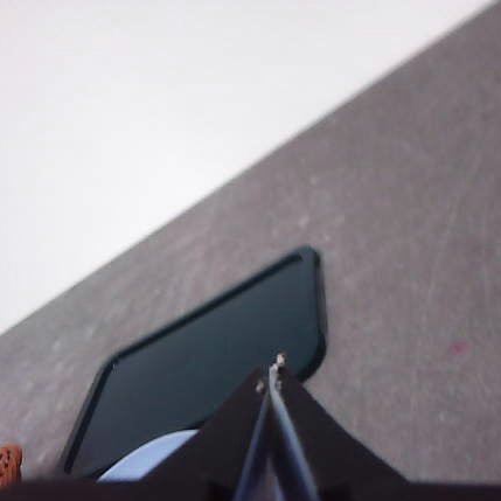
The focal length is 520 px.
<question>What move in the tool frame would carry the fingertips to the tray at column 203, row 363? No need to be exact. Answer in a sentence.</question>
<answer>It's 0.06 m left, 0.15 m down and 0.28 m forward.</answer>
